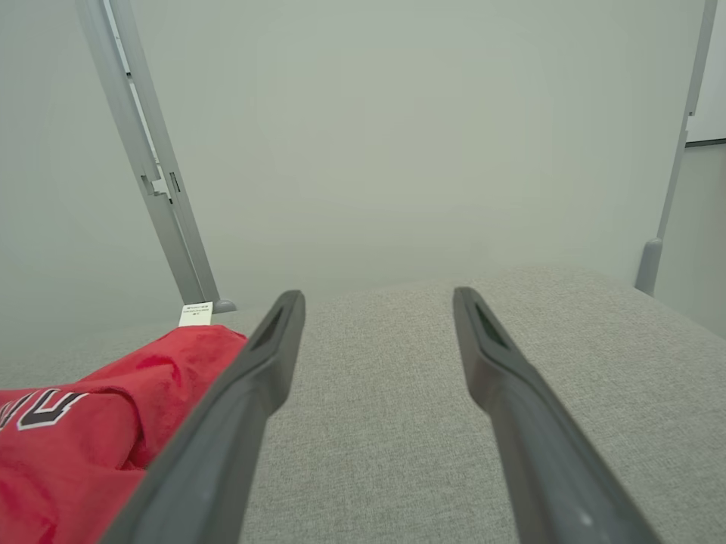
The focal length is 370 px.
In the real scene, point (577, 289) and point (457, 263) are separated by 14.6 inches, point to point.
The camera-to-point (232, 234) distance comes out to 28.2 inches.
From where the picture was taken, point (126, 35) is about 22.5 inches away.
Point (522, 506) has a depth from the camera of 2.5 inches.
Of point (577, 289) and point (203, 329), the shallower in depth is point (203, 329).
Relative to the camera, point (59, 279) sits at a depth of 28.3 inches.
